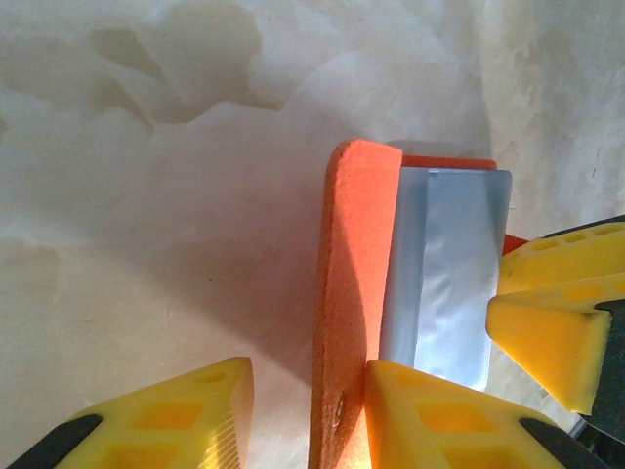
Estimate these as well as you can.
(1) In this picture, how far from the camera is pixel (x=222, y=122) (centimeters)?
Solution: Roughly 9.6 centimeters.
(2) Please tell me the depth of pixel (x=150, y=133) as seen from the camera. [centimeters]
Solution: Roughly 8.6 centimeters from the viewpoint.
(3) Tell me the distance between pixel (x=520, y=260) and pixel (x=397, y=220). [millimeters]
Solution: Close to 74 millimeters.
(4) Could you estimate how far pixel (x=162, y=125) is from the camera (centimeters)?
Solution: 8.8 centimeters.
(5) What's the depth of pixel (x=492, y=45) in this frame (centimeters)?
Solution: 16.0 centimeters, roughly.
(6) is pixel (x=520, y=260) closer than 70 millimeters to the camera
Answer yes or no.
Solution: No
